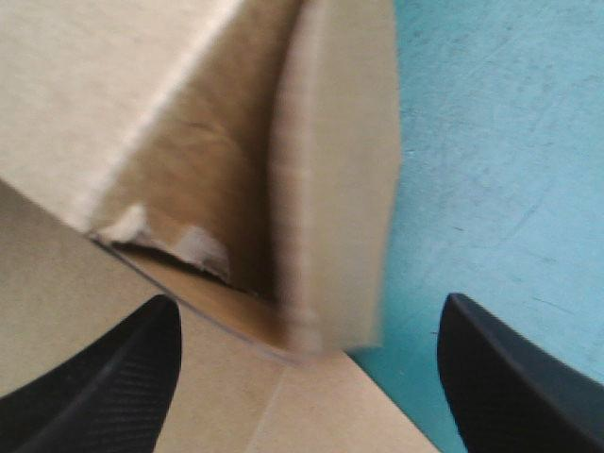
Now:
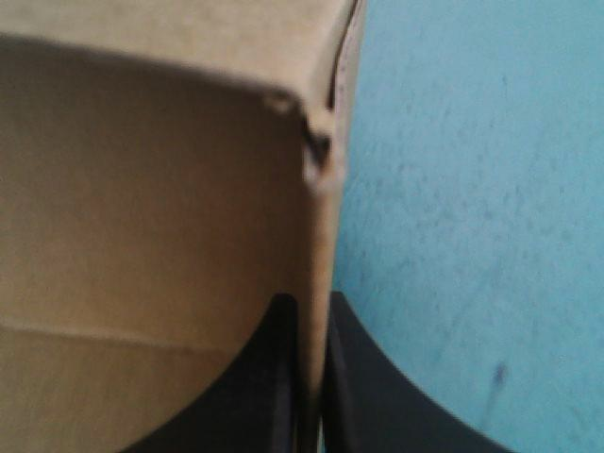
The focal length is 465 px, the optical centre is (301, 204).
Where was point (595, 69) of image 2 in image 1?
out of view
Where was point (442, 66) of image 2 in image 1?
out of view
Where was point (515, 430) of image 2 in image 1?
out of view
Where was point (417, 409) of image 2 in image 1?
on the gripper
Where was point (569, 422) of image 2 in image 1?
out of view
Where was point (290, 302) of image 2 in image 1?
on the gripper
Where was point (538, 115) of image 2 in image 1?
out of view
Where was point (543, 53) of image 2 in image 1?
out of view
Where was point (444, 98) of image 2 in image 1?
out of view
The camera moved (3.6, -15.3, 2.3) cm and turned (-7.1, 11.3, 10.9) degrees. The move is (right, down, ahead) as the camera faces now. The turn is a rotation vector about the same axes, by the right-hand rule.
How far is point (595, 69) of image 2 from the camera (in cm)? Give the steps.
In image 1: out of view, so can't triangulate
Depth by eye ≈ 24.5 cm
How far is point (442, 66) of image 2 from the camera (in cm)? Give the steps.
In image 1: out of view, so can't triangulate
Depth by eye ≈ 24.7 cm
